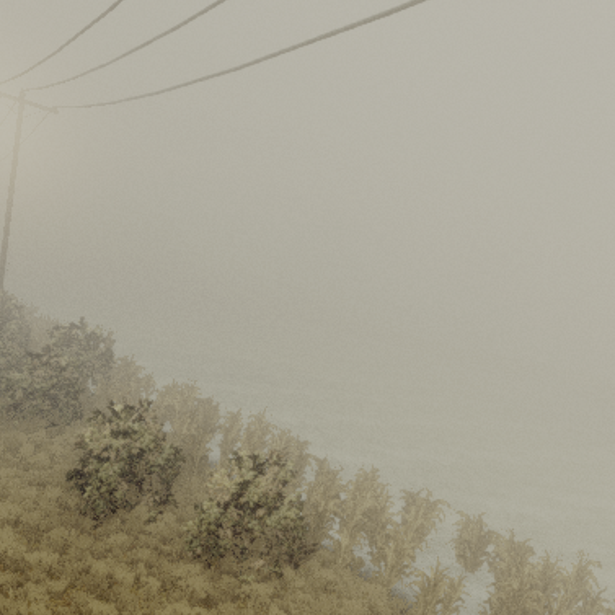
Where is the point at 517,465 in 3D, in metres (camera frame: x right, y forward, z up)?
(10.49, 27.62, -8.31)

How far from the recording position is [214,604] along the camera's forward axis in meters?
9.85

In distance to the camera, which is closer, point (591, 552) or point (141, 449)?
point (141, 449)

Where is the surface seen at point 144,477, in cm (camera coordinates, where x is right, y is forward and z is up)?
(-403, 1195, -421)

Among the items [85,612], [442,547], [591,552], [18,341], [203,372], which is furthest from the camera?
[203,372]

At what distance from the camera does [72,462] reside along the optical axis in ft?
47.6

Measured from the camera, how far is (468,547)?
14.4 metres

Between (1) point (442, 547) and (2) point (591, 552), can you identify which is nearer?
(1) point (442, 547)

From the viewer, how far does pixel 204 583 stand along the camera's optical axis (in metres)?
9.64

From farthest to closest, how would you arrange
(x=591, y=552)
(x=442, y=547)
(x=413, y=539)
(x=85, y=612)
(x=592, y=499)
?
(x=592, y=499)
(x=591, y=552)
(x=442, y=547)
(x=413, y=539)
(x=85, y=612)

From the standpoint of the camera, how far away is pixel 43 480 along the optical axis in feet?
42.8

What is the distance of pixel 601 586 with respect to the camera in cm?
1595

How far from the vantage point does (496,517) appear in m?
19.6

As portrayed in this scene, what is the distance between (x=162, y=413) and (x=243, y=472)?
373 inches

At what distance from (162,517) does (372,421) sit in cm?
1873

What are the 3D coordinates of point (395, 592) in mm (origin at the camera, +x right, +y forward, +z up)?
(2144, 12360, -7071)

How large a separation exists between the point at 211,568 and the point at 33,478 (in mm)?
5760

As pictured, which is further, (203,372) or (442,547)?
(203,372)
